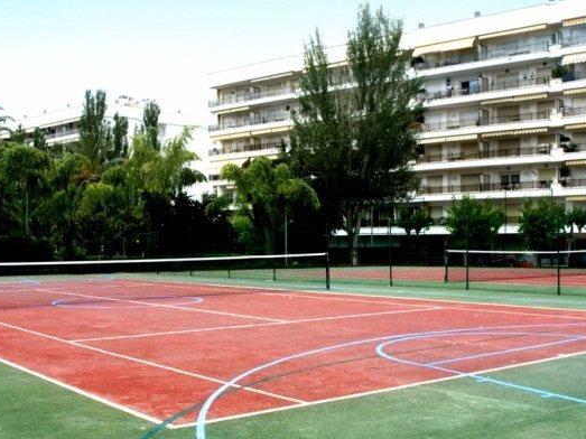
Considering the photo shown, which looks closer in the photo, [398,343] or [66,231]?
[398,343]

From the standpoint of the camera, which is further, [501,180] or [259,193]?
[501,180]

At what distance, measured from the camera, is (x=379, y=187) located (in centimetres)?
6144

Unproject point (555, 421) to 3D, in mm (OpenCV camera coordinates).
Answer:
(2773, 2138, 7833)

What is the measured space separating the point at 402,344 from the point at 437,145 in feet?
208

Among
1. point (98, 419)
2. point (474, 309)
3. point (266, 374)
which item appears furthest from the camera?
point (474, 309)

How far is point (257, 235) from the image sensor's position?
188 ft

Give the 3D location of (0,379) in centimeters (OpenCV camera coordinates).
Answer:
(-411, 225, 1078)

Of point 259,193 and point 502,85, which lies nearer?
point 259,193

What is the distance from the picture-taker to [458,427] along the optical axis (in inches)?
303

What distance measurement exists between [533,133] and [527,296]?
47072 millimetres

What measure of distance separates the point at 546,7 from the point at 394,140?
20807 millimetres

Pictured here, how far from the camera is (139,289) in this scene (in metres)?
30.6

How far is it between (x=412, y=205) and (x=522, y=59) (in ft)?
56.0

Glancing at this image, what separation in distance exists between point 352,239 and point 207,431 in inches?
2178

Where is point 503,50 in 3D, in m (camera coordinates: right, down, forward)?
(19.92, -15.93, 71.78)

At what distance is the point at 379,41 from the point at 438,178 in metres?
18.7

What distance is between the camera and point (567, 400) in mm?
8836

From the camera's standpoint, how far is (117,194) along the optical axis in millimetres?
53000

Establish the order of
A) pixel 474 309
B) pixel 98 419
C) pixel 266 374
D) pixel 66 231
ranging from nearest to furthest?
pixel 98 419, pixel 266 374, pixel 474 309, pixel 66 231

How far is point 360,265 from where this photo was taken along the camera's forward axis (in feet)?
200

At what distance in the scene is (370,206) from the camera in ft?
210

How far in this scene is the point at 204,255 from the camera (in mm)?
54389
